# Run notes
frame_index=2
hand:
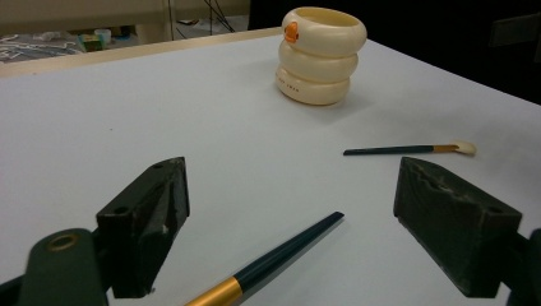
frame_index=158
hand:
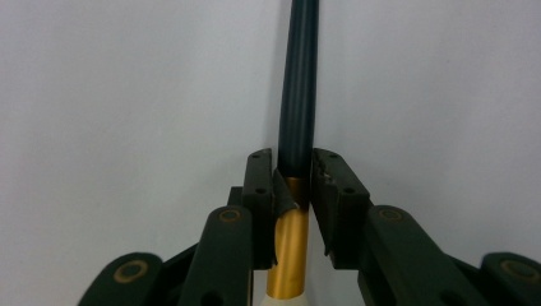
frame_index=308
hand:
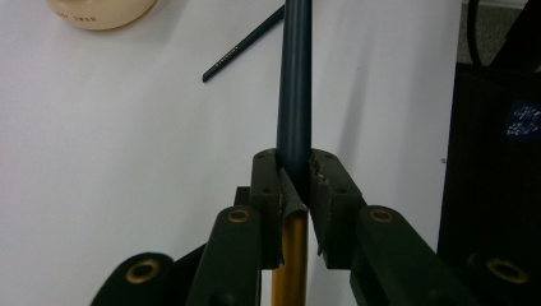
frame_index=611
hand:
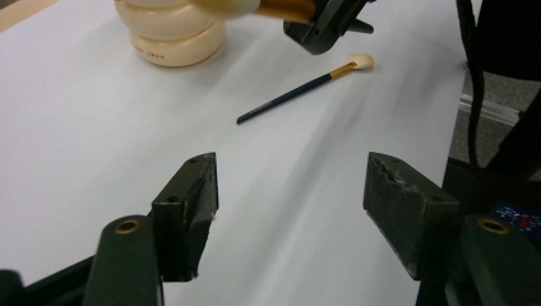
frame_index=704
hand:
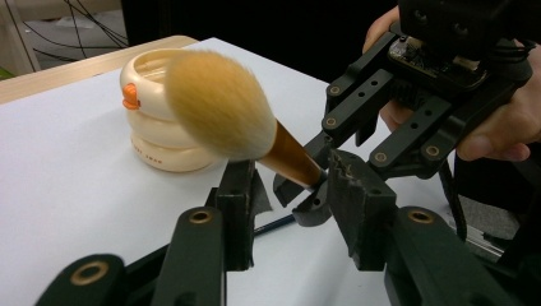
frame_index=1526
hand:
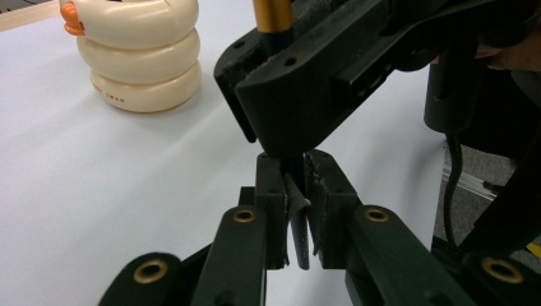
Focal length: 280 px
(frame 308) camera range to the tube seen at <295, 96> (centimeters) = 8.9
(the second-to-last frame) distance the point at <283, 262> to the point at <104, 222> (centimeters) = 15.7
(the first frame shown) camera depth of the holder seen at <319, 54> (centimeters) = 31.1
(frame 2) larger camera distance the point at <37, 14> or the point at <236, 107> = point at <37, 14>
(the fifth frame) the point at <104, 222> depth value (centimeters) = 23.3
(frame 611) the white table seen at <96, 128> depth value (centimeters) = 24.9
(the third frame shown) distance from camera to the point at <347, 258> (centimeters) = 6.9
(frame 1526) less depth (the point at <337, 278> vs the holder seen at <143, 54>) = point at <337, 278>
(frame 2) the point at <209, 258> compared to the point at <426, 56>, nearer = point at <209, 258>
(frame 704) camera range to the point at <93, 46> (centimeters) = 178.3
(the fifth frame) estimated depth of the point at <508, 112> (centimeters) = 13.1
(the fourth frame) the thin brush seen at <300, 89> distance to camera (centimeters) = 27.0
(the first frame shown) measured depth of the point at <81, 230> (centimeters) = 6.5
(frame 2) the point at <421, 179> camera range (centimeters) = 8.1
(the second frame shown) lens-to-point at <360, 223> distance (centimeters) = 7.0
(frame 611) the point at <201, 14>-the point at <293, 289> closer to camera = point at <293, 289>
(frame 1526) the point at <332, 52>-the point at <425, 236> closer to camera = point at <332, 52>
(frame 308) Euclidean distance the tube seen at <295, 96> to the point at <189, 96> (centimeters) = 14.3
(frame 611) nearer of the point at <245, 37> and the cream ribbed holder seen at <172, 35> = cream ribbed holder seen at <172, 35>
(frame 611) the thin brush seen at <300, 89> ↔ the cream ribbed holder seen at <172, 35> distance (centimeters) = 13.0
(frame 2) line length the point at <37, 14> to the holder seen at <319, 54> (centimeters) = 154.2
